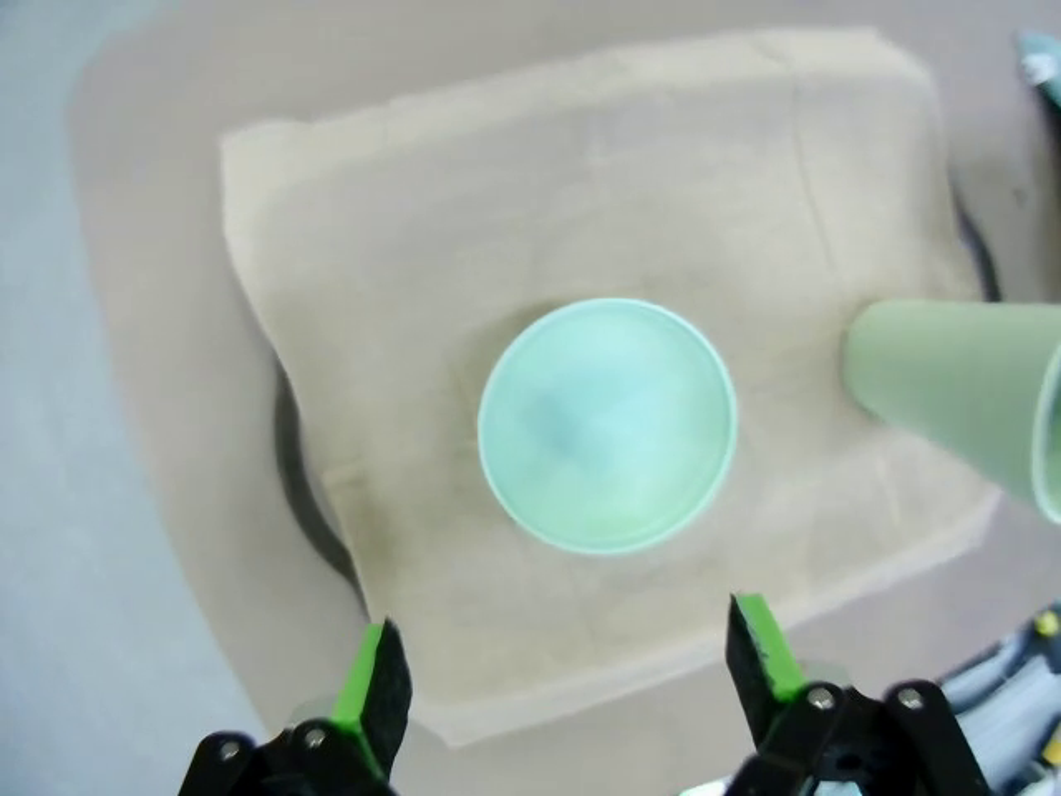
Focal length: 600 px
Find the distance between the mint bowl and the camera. About 11.7in.
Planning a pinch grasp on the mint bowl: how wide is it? About 4.6in.
